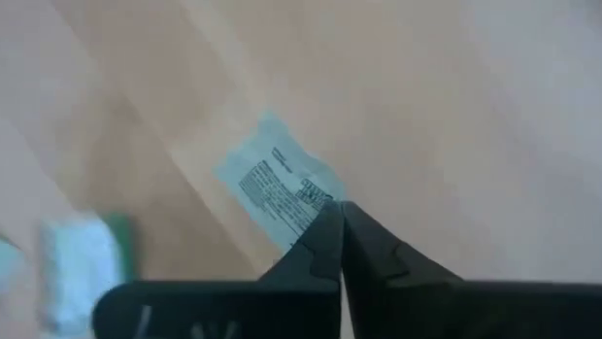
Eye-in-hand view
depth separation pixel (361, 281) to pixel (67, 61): 7.8 cm
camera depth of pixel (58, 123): 14.8 cm
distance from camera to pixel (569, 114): 15.5 cm
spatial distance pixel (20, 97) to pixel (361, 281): 17.5 cm
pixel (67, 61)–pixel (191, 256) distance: 11.1 cm
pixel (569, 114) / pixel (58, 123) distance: 24.8 cm
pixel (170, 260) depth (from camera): 14.2 cm
